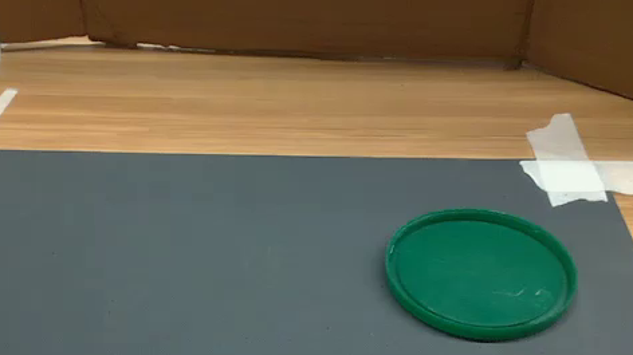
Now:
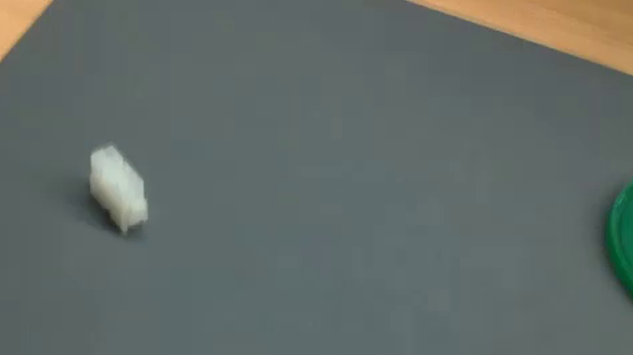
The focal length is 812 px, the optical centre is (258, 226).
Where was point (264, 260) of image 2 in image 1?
out of view
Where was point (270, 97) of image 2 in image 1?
[67, 258]
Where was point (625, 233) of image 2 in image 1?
[402, 274]
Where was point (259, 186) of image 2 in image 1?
[68, 332]
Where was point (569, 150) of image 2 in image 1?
[341, 226]
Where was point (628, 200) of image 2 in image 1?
[397, 248]
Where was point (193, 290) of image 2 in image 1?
out of view
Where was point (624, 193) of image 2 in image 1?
[390, 243]
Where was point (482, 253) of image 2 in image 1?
[283, 326]
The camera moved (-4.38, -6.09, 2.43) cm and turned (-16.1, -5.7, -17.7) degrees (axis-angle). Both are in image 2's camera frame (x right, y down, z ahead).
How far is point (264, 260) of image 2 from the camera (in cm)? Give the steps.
In image 1: out of view, so can't triangulate
Depth ≈ 32.4 cm
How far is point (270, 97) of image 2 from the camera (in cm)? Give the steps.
In image 1: (67, 258)
Lens distortion: small
With the camera's turn undone = (67, 258) rotated by (16.1, 5.7, 17.7) degrees = (179, -18)
Shift in y = -18 − 97 = -115 px
Pixels from centre = -18 − 226 = -244 px
Depth = (focal length × move down − pixels from centre × move ahead) / shift = (812 × (-6.09) − (-244) × 2.43) / (-115) = (-4945.08 − (-592.92)) / (-115) = -4352.16 / (-115) = 37.8 cm
